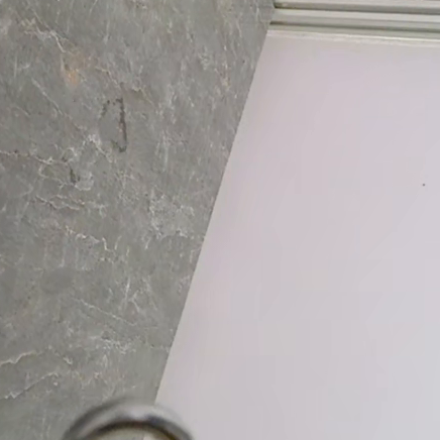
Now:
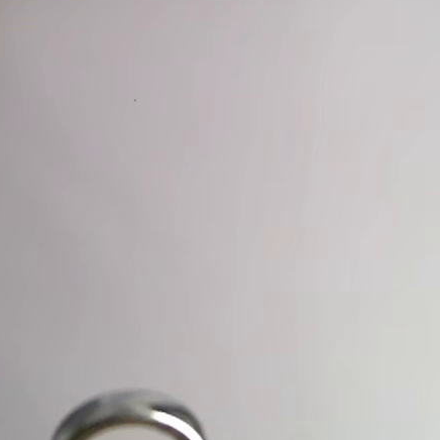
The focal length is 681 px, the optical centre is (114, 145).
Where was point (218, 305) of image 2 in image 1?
out of view
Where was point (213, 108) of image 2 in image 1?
out of view
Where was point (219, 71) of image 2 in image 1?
out of view
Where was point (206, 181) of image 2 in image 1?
out of view
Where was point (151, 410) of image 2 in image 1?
moved
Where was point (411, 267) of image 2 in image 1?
out of view
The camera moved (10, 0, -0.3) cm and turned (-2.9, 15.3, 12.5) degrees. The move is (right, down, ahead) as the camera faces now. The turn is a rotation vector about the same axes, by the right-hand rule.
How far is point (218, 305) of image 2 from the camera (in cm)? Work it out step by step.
In image 1: out of view, so can't triangulate
Depth ~ 66.0 cm
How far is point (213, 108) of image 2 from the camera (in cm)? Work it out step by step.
In image 1: out of view, so can't triangulate
Depth ~ 73.1 cm
